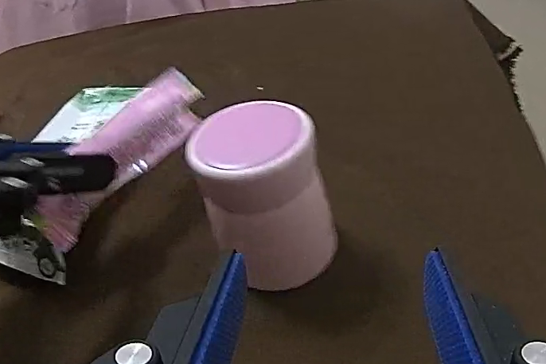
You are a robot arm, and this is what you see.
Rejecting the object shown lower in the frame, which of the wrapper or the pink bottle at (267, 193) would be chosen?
the wrapper

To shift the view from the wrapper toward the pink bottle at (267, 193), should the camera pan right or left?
right

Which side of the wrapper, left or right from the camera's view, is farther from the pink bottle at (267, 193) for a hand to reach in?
left

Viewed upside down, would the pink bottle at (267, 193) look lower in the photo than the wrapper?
no

